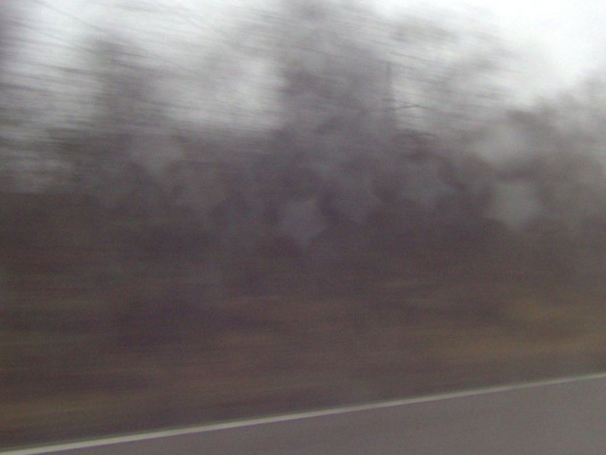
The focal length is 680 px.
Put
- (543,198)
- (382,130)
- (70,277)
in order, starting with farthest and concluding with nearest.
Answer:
(543,198) > (382,130) > (70,277)

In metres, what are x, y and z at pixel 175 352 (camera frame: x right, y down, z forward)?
(-1.60, 1.50, 8.53)

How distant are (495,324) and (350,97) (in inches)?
180

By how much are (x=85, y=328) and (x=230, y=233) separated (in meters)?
3.13

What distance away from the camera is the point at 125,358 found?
26.6ft

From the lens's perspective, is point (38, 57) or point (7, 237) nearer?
point (7, 237)

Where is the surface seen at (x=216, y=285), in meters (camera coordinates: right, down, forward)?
(-1.25, 0.81, 9.86)

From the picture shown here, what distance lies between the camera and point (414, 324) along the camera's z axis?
10501mm

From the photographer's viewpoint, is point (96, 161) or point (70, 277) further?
point (96, 161)

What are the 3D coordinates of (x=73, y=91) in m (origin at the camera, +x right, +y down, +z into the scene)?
(-3.42, -1.94, 10.22)

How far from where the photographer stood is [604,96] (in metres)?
17.6

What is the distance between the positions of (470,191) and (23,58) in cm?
865

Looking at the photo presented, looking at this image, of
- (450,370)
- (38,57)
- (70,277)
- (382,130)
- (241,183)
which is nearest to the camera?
(450,370)

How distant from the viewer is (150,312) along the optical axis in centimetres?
883

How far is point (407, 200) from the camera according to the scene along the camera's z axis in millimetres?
12895

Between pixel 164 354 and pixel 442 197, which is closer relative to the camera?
pixel 164 354

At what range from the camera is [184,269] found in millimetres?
9871

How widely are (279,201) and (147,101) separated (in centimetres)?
289

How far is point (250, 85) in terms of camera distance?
11410mm

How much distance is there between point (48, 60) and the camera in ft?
33.2

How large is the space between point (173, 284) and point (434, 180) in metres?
6.42

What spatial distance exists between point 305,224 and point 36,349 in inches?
203

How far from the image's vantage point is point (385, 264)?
11725mm
